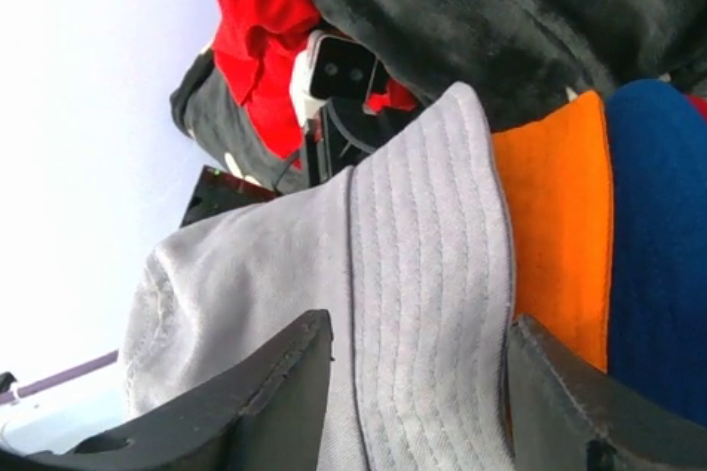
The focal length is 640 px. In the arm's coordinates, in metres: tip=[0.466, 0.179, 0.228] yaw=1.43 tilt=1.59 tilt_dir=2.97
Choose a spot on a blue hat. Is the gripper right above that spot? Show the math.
Blue hat: at (691, 349)
Going straight down, the gripper lands at: (465, 338)
Gap right in the picture: about 0.020 m
Gap up in the picture: about 0.001 m
Picture right, in the arm's axes = (cos(yaw), sin(yaw)) = (cos(1.43), sin(1.43)) = (0.140, 0.990)
Picture up, in the arm's axes = (-sin(yaw), cos(yaw)) = (-0.990, 0.140)
Move = gap right * picture right + gap up * picture up = 0.020 * (0.140, 0.990) + 0.001 * (-0.990, 0.140) = (0.002, 0.020) m
Goal = tip + move = (0.466, 0.179) + (0.002, 0.020) = (0.468, 0.199) m
Length of the move = sqrt(0.002^2 + 0.020^2) = 0.02010 m
Lined up (within 0.02 m)? 0.02010 >= 0.02, so no
